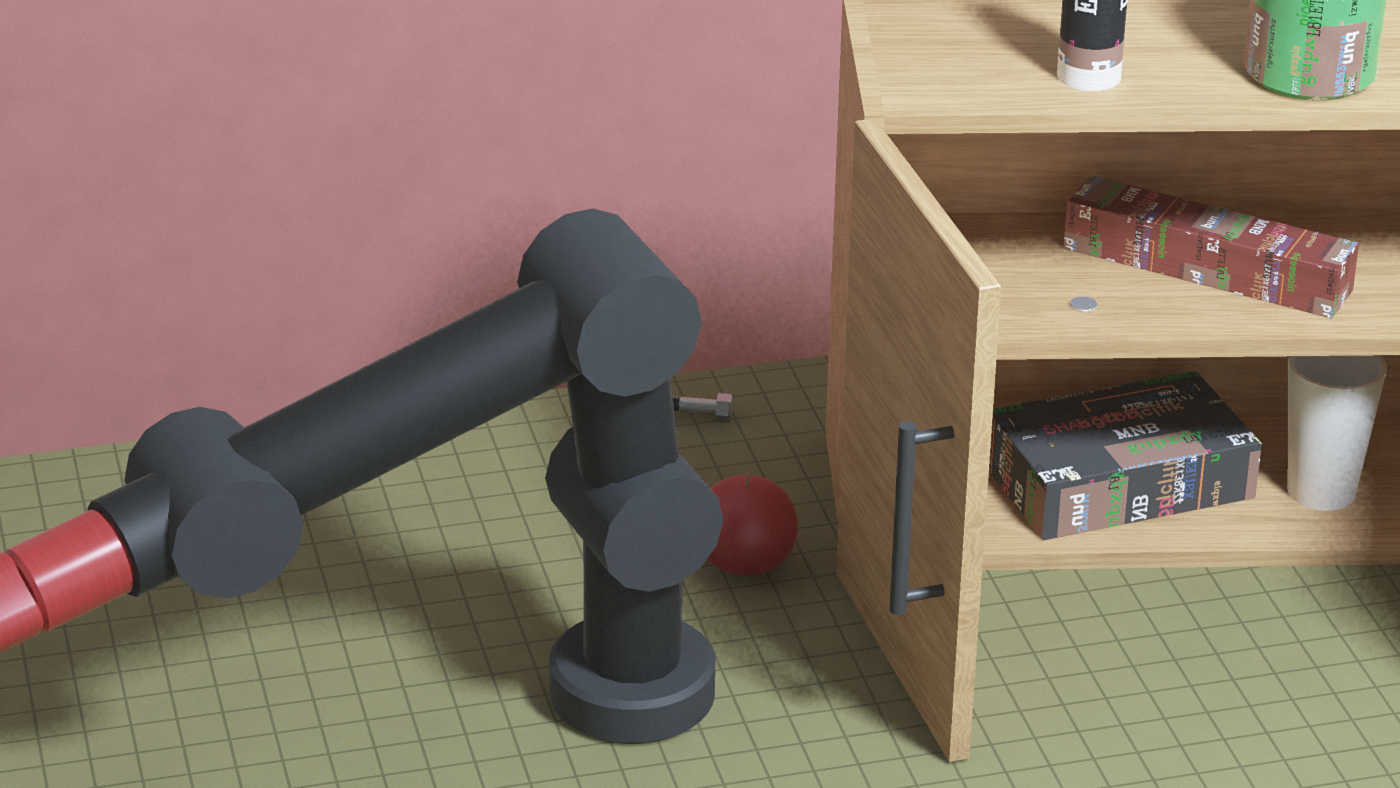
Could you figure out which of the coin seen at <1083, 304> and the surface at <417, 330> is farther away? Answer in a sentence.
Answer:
Comparing the surface at <417, 330> and the coin seen at <1083, 304>, the more distant object is the surface at <417, 330>.
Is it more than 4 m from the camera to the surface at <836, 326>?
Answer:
no
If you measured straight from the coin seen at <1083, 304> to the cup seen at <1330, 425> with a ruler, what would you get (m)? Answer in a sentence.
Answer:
Taking depth into account, the coin seen at <1083, 304> and the cup seen at <1330, 425> are 0.2 m apart.
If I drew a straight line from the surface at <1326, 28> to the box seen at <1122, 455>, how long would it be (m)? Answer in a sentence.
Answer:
Measured point to point, the surface at <1326, 28> and the box seen at <1122, 455> are 0.4 m apart.
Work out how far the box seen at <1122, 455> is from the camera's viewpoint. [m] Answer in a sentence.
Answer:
From where the picture was taken, the box seen at <1122, 455> is about 2.6 m away.
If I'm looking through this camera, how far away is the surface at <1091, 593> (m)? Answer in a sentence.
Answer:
Measured from the camera, the surface at <1091, 593> is 2.6 m away.
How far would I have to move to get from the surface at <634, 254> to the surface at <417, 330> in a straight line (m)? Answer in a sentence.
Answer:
The 3D distance between the surface at <634, 254> and the surface at <417, 330> comes to 0.9 m.
